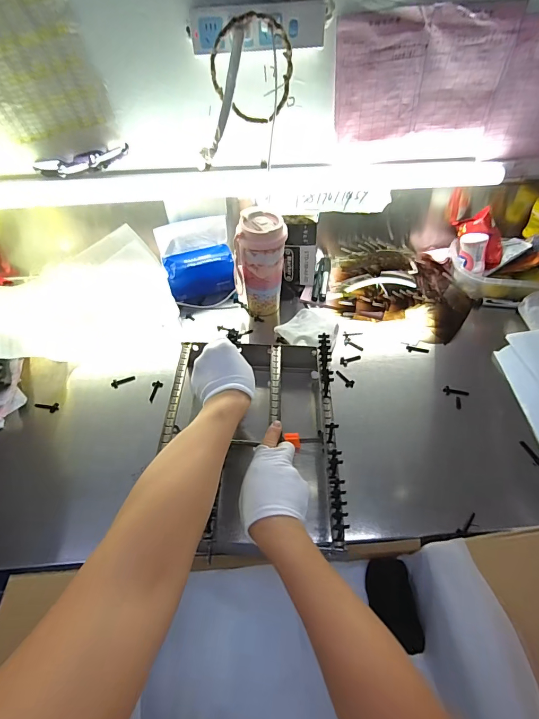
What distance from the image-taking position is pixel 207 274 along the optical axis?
2.421ft

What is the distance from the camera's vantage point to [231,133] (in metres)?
0.646

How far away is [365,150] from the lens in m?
0.663

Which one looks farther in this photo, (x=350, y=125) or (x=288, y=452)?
(x=350, y=125)

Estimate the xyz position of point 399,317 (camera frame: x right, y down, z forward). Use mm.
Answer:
(274, -88, 763)

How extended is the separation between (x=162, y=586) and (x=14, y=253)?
0.854 m

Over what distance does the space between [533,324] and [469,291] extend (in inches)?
5.03

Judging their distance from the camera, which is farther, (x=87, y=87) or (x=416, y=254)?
(x=416, y=254)

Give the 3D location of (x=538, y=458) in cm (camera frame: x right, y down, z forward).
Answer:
(39.3, 14.5, 52.9)

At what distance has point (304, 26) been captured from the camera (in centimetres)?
52.1

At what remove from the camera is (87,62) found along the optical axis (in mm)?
552

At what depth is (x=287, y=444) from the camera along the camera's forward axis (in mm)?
474

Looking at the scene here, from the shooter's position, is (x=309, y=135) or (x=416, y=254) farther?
(x=416, y=254)

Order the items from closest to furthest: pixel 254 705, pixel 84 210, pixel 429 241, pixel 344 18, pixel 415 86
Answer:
pixel 254 705 < pixel 344 18 < pixel 415 86 < pixel 84 210 < pixel 429 241

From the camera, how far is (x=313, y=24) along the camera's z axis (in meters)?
0.520

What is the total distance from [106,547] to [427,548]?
1.277ft

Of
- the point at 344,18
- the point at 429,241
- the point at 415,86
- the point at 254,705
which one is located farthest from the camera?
the point at 429,241

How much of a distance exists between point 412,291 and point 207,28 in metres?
0.544

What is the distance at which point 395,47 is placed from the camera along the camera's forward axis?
562mm

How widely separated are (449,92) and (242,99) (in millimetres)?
350

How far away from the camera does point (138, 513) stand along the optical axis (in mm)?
265

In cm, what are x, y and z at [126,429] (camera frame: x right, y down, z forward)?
(-24.0, 11.8, 60.6)

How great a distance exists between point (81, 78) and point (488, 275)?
79.8cm
